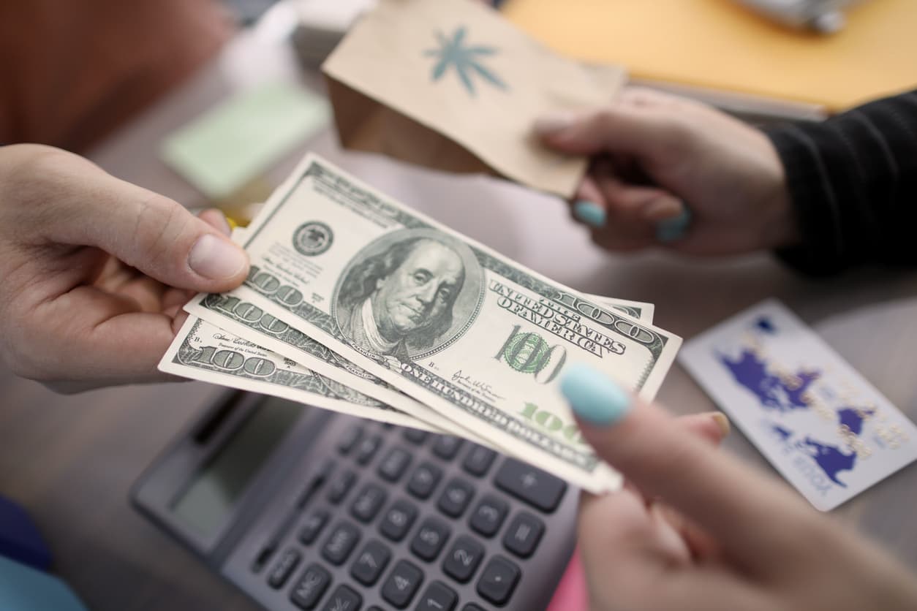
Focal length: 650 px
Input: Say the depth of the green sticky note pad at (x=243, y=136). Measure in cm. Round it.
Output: The distance from the camera to the green sticky note pad at (x=243, y=136) is 27 cm.
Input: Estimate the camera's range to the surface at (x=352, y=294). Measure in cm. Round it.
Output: Measured from the camera, the surface at (x=352, y=294) is 17 cm away.
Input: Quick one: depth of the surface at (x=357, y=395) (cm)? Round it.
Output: The surface at (x=357, y=395) lies at roughly 16 cm from the camera.
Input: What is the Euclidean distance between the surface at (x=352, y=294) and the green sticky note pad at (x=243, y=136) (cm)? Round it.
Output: Between the surface at (x=352, y=294) and the green sticky note pad at (x=243, y=136), the distance is 14 cm.
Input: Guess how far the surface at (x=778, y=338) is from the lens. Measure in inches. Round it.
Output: Along the camera's viewing axis, the surface at (x=778, y=338) is 8 in out.
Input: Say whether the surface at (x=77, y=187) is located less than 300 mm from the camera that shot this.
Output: Yes.
